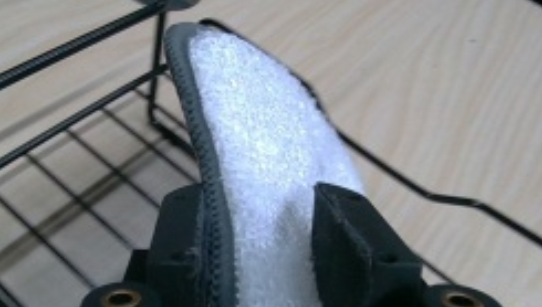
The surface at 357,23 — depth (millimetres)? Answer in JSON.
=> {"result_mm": 338}
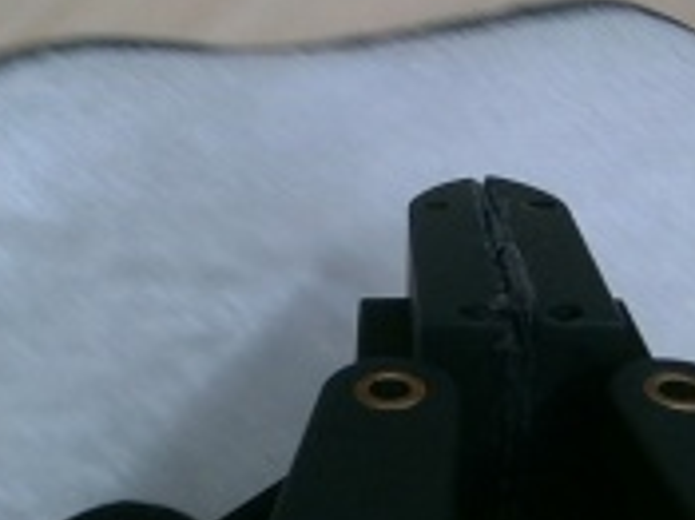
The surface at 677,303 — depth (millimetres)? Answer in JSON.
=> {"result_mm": 153}
